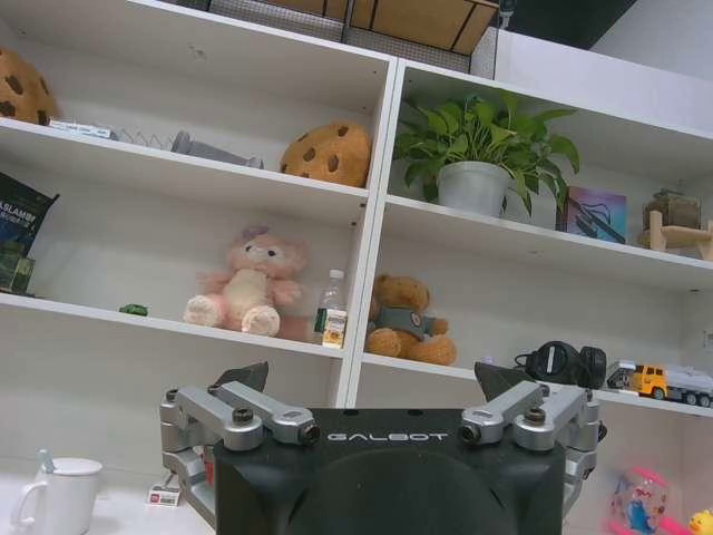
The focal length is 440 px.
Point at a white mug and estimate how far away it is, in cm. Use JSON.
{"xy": [50, 490], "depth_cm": 62.4}
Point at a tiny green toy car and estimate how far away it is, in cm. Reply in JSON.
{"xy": [135, 309], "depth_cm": 88.1}
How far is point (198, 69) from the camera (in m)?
1.134
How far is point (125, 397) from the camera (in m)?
1.007
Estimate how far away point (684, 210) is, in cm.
114.4
